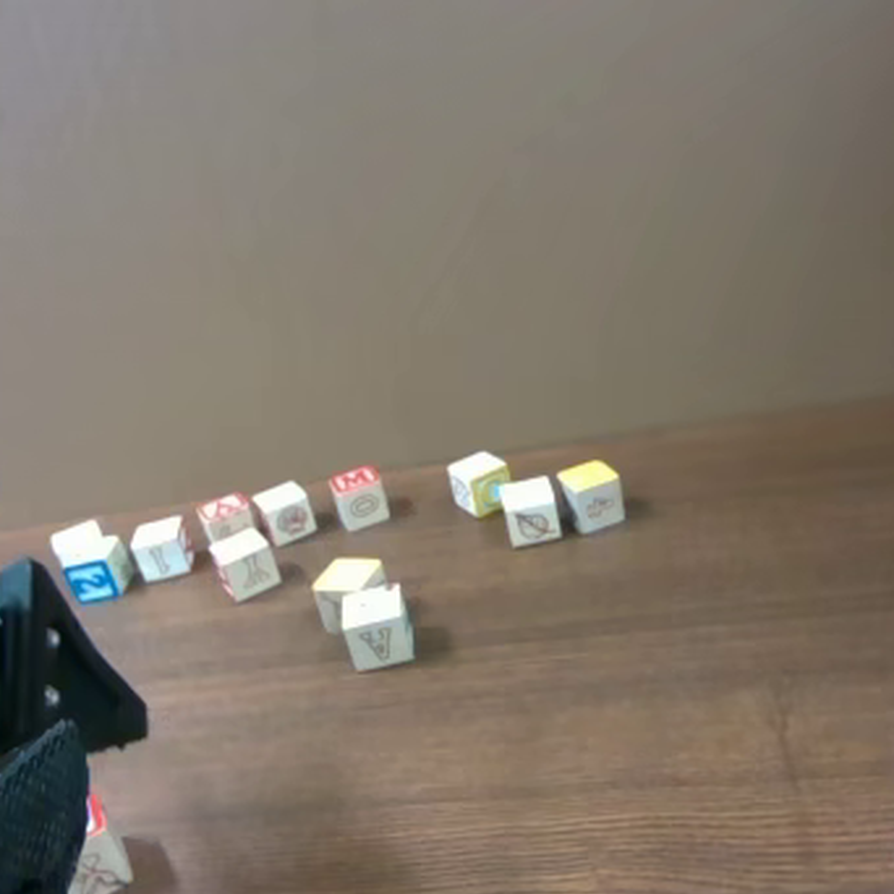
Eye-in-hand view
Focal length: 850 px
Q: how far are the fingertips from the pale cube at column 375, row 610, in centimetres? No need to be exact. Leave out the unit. 34
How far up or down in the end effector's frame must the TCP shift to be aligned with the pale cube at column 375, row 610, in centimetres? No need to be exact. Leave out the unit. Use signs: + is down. 17
